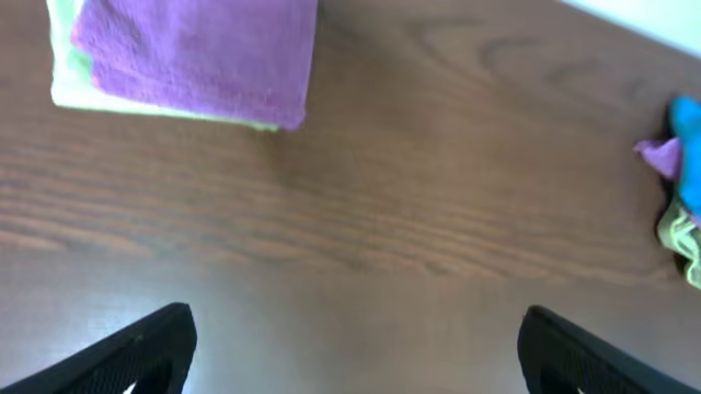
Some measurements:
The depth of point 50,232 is 25 centimeters.
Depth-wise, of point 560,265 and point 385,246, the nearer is point 385,246.
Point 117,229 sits 27 centimeters from the camera.
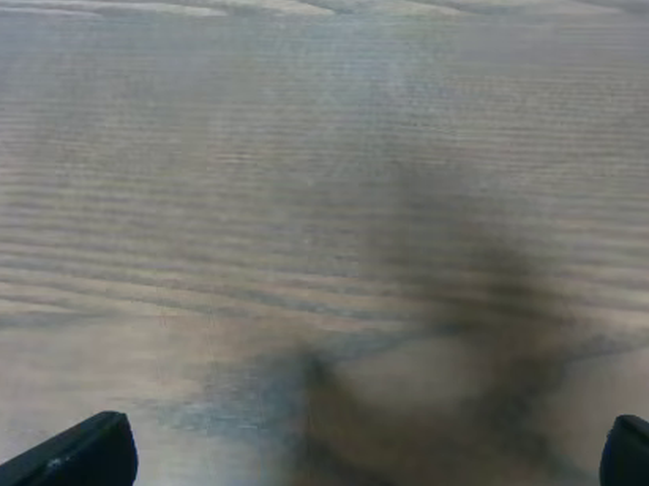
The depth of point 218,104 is 27 centimeters.
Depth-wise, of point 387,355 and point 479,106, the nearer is point 387,355.
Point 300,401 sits 19 centimeters from the camera.
